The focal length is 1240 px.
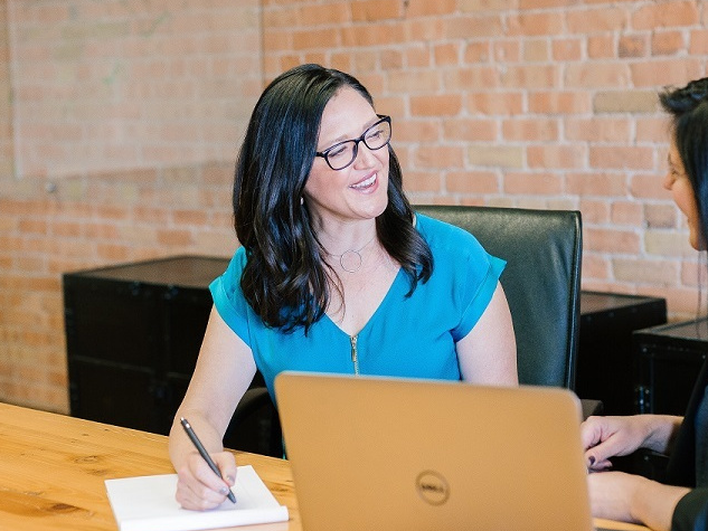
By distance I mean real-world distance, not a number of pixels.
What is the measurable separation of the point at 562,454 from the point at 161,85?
131 inches

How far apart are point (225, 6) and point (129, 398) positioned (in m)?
1.31

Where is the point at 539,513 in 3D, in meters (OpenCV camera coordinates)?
(0.18, 0.24, 1.20)

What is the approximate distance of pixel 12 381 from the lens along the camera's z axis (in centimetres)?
514

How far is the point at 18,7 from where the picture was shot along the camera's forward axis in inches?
186

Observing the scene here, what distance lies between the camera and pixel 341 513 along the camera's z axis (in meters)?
1.31

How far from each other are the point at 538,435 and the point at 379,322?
38.3 inches

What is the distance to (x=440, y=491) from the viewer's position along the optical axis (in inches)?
48.2

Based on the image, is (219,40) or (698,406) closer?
(698,406)

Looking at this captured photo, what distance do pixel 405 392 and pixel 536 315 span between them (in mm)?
1063

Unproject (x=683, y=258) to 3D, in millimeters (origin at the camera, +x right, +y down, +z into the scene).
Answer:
(853, -17, 3166)

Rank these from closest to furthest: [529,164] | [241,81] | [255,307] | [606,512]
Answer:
[606,512], [255,307], [529,164], [241,81]

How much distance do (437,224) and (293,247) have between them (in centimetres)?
27

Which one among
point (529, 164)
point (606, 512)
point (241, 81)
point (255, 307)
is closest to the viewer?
point (606, 512)

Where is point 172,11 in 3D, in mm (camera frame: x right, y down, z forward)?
(-614, -862, 4207)

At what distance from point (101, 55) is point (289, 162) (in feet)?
8.50

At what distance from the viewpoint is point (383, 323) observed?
2.11 meters

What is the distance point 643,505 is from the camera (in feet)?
4.72

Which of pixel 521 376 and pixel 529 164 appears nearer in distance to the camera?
pixel 521 376

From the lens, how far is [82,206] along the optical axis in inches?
183

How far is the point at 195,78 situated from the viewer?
418 cm

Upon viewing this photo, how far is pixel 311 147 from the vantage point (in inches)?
80.2
